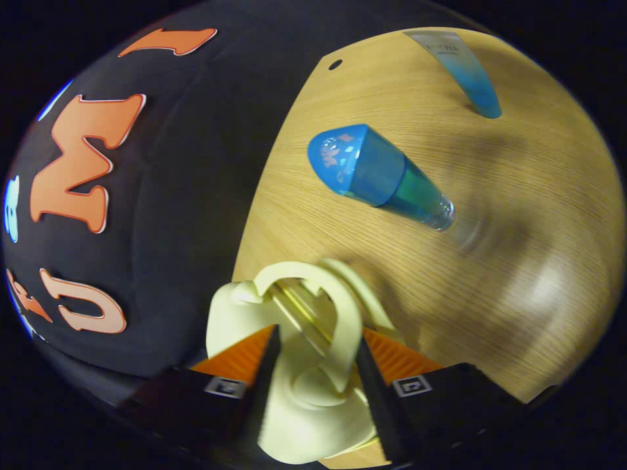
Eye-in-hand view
Between point column 455, row 345 and point column 309, row 119, the lens is nearest to point column 455, row 345.
From the lens, point column 221, row 242 is about 587 millimetres away.
Point column 157, row 335 lies at roughly 528 millimetres from the camera.
Point column 476, row 175 is at a depth of 157 millimetres.
